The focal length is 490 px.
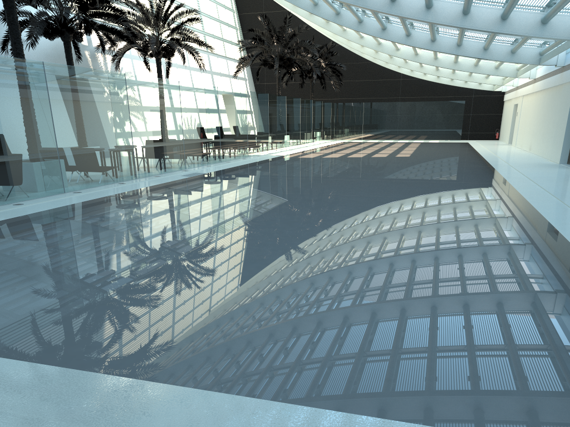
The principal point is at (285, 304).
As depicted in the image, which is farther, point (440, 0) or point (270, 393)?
point (440, 0)

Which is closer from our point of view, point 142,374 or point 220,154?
point 142,374

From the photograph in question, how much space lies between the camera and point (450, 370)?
3170 mm

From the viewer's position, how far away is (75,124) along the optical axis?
10919 mm

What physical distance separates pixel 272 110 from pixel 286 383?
22562 millimetres

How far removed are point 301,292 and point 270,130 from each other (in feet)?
67.0

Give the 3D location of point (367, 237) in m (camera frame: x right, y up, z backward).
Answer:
(1.15, 0.92, -6.73)

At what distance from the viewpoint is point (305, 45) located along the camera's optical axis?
86.0 ft

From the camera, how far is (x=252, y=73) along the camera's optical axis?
127 ft

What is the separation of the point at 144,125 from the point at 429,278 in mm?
11077

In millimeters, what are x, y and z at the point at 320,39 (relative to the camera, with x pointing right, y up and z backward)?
(2646, 19823, -36328)

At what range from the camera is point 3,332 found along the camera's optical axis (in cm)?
380

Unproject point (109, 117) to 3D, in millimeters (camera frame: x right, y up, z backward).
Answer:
(-4339, 4618, -12027)

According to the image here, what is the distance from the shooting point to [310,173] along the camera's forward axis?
48.5ft

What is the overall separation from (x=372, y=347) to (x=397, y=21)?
742 inches

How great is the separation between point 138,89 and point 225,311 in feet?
36.6

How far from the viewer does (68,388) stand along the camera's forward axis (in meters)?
2.97

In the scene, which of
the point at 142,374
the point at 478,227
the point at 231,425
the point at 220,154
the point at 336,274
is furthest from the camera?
the point at 220,154

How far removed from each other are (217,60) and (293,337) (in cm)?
3403

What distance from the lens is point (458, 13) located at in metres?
12.6

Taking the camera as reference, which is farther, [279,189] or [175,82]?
[175,82]

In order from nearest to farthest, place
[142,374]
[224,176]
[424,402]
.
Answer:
[424,402], [142,374], [224,176]

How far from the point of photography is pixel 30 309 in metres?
4.26
